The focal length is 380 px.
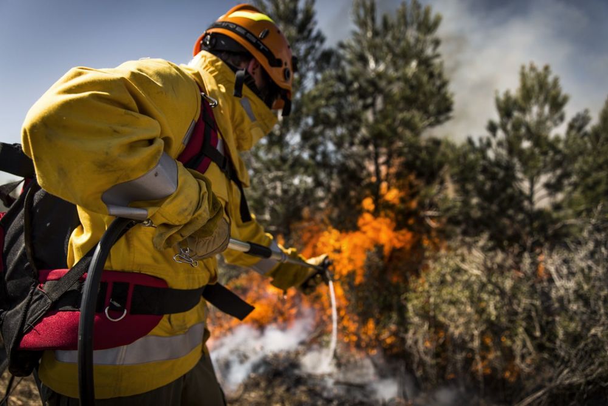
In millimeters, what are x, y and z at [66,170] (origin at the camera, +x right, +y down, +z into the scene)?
(-633, -87, 999)

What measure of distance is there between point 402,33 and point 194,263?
15.6 metres

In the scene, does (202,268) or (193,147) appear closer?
(193,147)

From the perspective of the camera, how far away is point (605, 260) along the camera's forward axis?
4184mm

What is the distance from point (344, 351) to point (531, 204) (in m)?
7.12

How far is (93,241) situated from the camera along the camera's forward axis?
1.37 metres

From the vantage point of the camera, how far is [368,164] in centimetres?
1474

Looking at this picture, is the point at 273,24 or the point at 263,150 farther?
the point at 263,150

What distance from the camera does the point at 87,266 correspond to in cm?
130

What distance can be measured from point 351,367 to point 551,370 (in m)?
4.87

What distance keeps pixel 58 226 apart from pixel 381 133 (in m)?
12.9

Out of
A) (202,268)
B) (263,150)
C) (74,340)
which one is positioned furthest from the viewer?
(263,150)

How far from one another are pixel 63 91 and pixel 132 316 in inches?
32.2

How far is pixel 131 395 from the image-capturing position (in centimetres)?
144

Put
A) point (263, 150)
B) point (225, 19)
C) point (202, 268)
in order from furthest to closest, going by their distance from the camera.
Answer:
point (263, 150) → point (225, 19) → point (202, 268)

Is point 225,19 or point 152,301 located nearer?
point 152,301

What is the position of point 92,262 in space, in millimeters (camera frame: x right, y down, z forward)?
(-639, 180, 1131)

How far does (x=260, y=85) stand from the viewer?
7.36ft

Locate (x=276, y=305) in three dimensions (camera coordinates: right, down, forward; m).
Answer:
(-0.97, 3.59, 13.18)

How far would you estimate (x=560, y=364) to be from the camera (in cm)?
409

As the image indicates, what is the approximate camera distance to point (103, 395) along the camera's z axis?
137cm

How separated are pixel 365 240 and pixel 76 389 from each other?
12.8 metres

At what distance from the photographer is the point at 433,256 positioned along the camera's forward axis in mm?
9547
